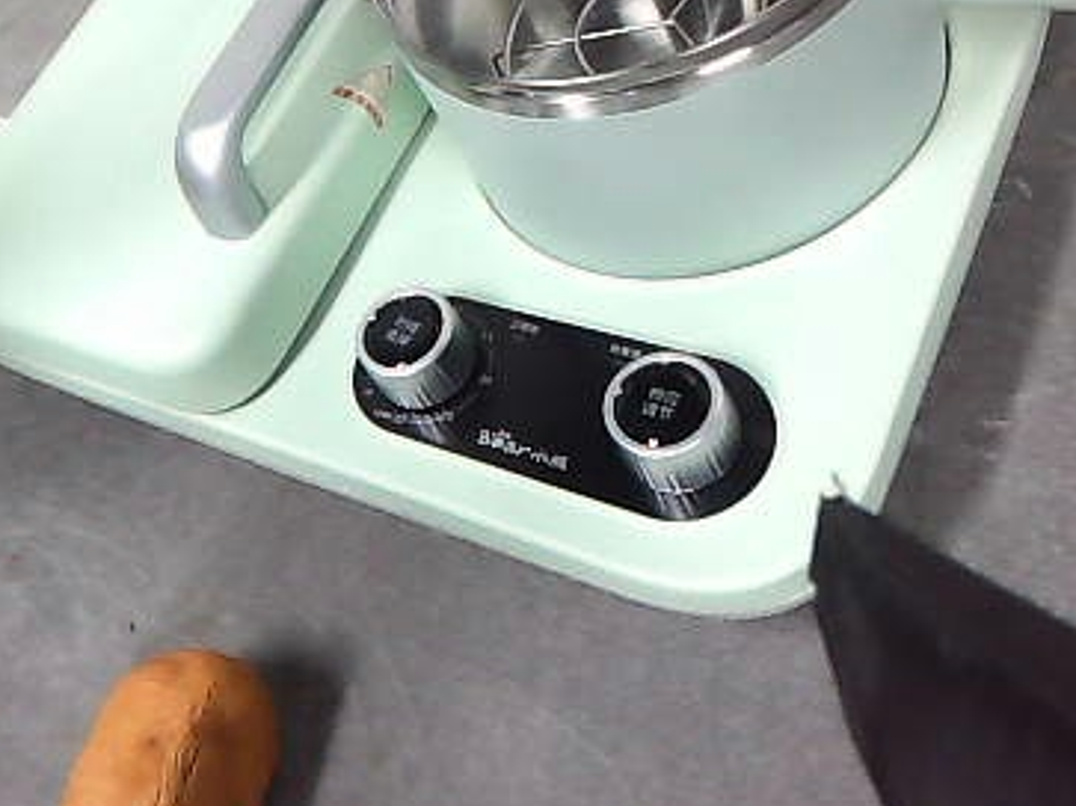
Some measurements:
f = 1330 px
Input: How far is the knob @ 416,342 from where the picture was taken, in mm? Return JSON.
Output: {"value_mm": 407}
Input: Across, is the knob @ 416,342 bigger than 20 millimetres? Return JSON.
Output: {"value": true}
Input: Depth reading at the lid @ 535,7, in mm? Return JSON.
Output: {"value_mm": 397}
